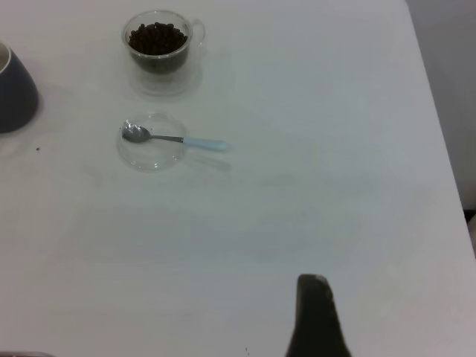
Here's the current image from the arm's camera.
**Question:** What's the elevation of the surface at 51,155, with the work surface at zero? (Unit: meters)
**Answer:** 0.000

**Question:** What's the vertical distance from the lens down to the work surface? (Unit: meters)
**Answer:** 0.458

